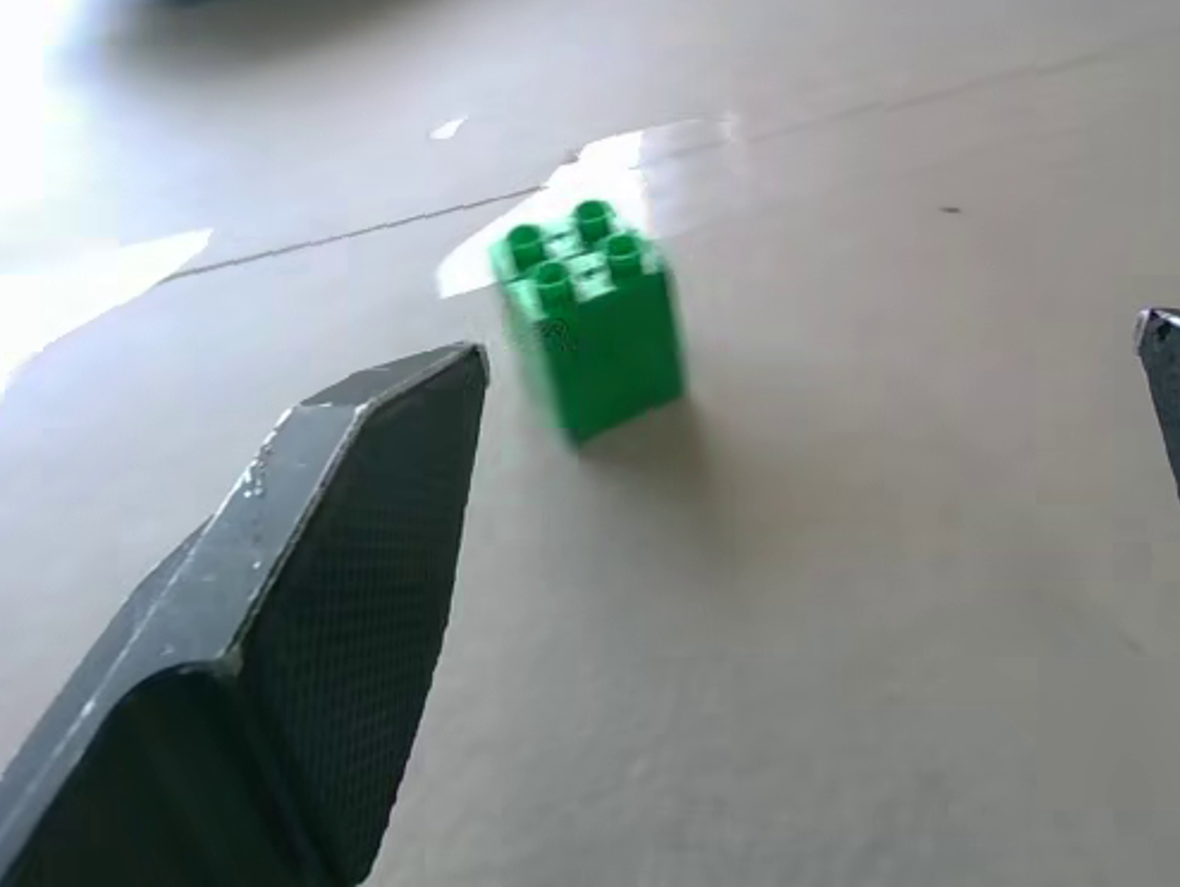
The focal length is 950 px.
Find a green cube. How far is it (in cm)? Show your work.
Pixel: (584, 283)
Opposite edges: (557, 225), (637, 415)
Span in the image = √((637 − 557)² + (415 − 225)²) = 206 px
Real span ≈ 4.4 cm
Depth = focal length × real span / span in the image = 950 × 4.4 / 206 = 20.3 cm
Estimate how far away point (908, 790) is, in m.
0.139
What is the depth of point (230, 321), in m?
0.239
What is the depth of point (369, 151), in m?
0.300
